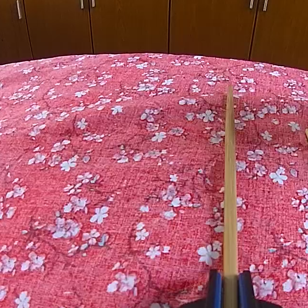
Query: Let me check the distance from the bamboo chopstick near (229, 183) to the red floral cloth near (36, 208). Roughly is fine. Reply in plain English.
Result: distance from the bamboo chopstick near (229, 183) to the red floral cloth near (36, 208) is roughly 0.11m
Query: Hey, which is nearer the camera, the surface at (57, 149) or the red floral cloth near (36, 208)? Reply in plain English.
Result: Measured from the camera, the closer of the surface at (57, 149) and the red floral cloth near (36, 208) is the red floral cloth near (36, 208).
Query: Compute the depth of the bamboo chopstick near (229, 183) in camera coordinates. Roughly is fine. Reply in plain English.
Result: The estimated depth of the bamboo chopstick near (229, 183) from the camera is 0.16m.
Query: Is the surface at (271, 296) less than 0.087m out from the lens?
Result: No
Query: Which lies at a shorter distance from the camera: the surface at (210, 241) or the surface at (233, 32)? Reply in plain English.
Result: Depth-wise, of the surface at (210, 241) and the surface at (233, 32), the nearer is the surface at (210, 241).
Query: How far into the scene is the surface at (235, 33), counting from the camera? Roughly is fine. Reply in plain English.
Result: The z-distance from the camera to the surface at (235, 33) is 1.22m.
